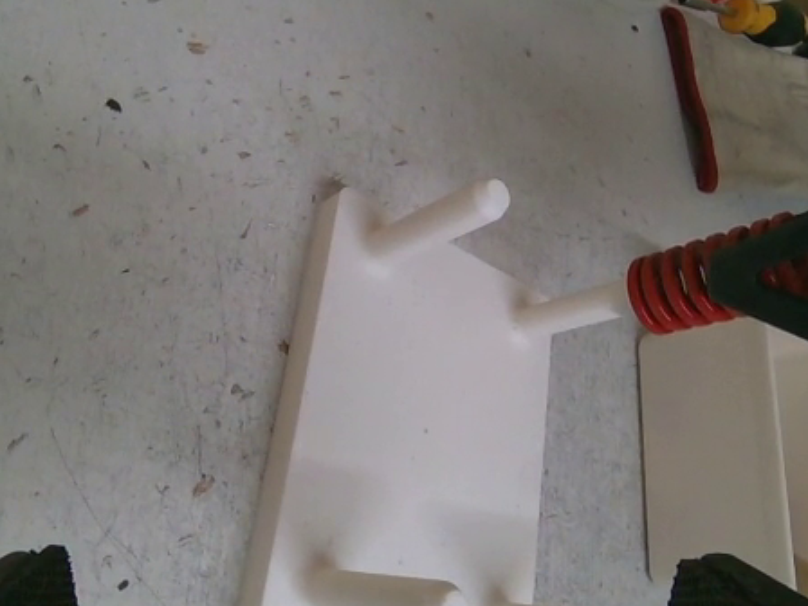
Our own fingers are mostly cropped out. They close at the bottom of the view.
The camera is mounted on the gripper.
Can you confirm the large red spring lies to the right of the end effector?
1) No
2) Yes
-> 2) Yes
the depth at the large red spring?
1) 455 mm
2) 157 mm
3) 320 mm
4) 224 mm
-> 4) 224 mm
